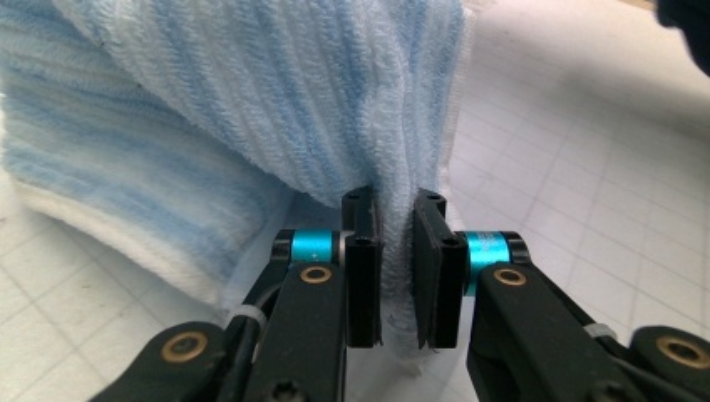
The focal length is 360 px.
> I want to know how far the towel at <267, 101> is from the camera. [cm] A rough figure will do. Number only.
10
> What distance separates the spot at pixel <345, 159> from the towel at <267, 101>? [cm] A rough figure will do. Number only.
3
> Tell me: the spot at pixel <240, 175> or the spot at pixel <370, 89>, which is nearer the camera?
spot at pixel <370, 89>
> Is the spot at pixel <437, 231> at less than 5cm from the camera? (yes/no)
No
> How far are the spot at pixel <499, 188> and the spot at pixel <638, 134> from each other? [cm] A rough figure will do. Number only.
12
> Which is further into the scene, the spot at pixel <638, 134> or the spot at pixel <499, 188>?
spot at pixel <638, 134>
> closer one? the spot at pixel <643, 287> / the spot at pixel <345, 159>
spot at pixel <345, 159>
